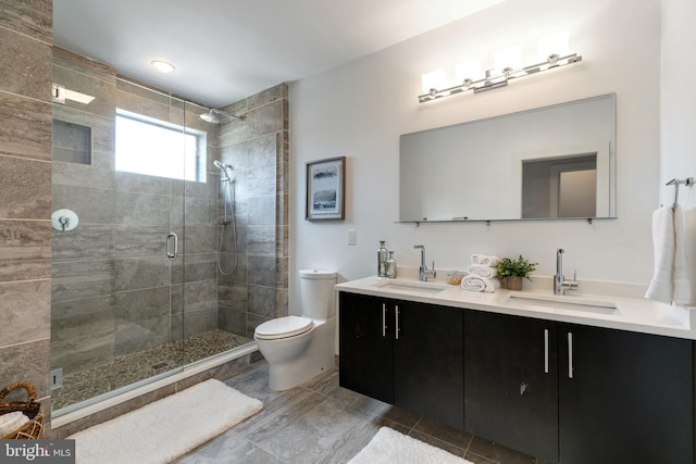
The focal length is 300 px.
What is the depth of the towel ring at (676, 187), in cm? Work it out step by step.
Opposite edges: (695, 178), (672, 204)
Real span ≈ 13.2 cm
Span in pixels = √((695 − 672)² + (204 − 178)²) = 35 px
Distance = focal length × real span / span in pixels = 300 × 13.2 / 35 = 113.1 cm
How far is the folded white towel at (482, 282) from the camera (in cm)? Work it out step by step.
Opposite edges: (461, 281), (499, 286)
Real span ≈ 22.6 cm
Span in pixels = √((499 − 461)² + (286 − 281)²) = 38 px
Distance = focal length × real span / span in pixels = 300 × 22.6 / 38 = 178.4 cm
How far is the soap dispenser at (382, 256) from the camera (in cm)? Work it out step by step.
Opposite edges: (383, 240), (381, 277)
Real span ≈ 27.6 cm
Span in pixels = √((383 − 381)² + (277 − 240)²) = 37 px
Distance = focal length × real span / span in pixels = 300 × 27.6 / 37 = 223.8 cm
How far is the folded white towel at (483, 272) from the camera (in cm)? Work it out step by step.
Opposite edges: (467, 268), (496, 273)
Real span ≈ 17.3 cm
Span in pixels = √((496 − 467)² + (273 − 268)²) = 29 px
Distance = focal length × real span / span in pixels = 300 × 17.3 / 29 = 179.0 cm
